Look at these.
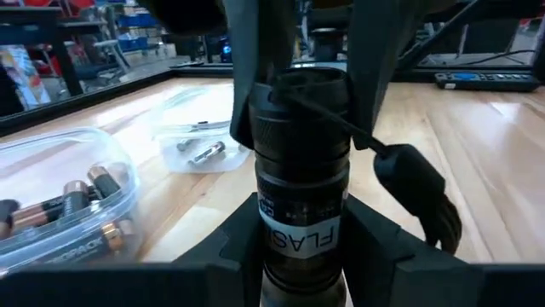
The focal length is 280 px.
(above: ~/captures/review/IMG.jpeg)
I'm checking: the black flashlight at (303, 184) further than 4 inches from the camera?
No.
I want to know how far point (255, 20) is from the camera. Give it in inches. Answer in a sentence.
The camera is 3.4 inches from point (255, 20).
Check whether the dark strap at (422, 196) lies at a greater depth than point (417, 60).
No.
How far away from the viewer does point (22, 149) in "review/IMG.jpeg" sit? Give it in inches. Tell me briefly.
12.2 inches.
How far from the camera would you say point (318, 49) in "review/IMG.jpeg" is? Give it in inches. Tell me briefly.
21.4 inches from the camera.
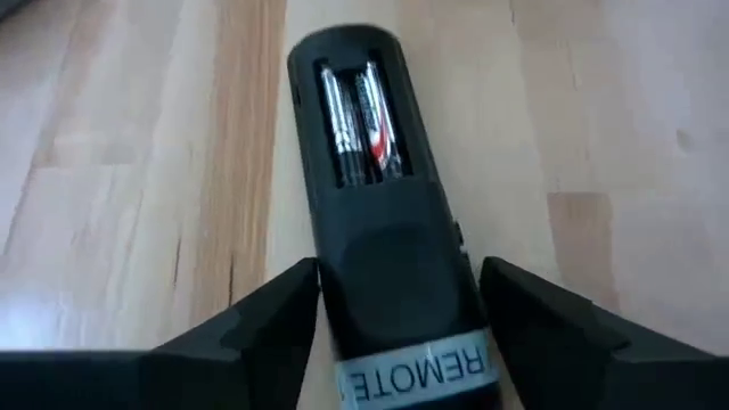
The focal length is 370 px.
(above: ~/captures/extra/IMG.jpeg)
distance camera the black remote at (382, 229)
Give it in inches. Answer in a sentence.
I'd estimate 3.7 inches.
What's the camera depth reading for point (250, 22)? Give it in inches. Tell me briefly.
Somewhere near 6.0 inches.
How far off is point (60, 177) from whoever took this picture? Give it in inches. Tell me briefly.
Around 5.2 inches.
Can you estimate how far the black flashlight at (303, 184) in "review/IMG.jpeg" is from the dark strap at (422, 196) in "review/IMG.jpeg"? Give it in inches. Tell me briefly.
Roughly 1.1 inches.
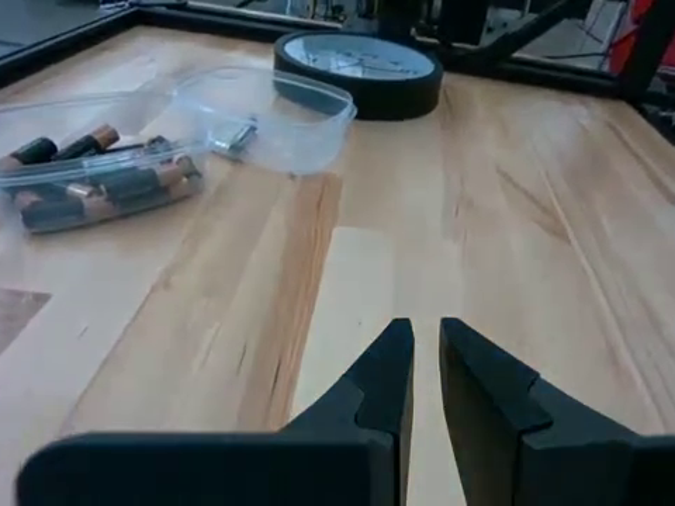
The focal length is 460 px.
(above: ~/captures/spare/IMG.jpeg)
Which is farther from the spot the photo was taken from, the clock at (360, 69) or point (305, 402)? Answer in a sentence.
The clock at (360, 69), it's more distant.
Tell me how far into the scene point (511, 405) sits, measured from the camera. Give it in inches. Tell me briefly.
Roughly 2.4 inches.
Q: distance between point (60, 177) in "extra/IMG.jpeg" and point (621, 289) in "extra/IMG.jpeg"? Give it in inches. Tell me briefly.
roughly 7.5 inches
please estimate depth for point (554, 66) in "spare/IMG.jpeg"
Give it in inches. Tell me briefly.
Estimated at 25.1 inches.
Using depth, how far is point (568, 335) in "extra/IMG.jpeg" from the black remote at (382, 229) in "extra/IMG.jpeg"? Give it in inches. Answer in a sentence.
I get 1.8 inches.
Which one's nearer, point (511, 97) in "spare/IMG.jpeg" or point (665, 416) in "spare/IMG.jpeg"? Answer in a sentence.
The closer one is point (665, 416) in "spare/IMG.jpeg".
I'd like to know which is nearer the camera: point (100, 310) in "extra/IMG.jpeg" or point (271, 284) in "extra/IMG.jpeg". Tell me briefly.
Point (271, 284) in "extra/IMG.jpeg".
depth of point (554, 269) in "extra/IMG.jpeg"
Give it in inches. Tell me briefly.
About 4.4 inches.
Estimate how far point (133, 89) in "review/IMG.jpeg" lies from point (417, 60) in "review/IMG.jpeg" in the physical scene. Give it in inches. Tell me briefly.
Around 21.2 inches, point to point.
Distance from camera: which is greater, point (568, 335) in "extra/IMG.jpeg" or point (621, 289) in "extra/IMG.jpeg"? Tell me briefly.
Probably point (621, 289) in "extra/IMG.jpeg".
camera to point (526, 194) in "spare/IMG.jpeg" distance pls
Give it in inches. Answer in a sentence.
It's 14.8 inches away.
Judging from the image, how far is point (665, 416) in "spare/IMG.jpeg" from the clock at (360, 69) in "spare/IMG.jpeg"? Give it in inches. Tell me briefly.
roughly 16.4 inches
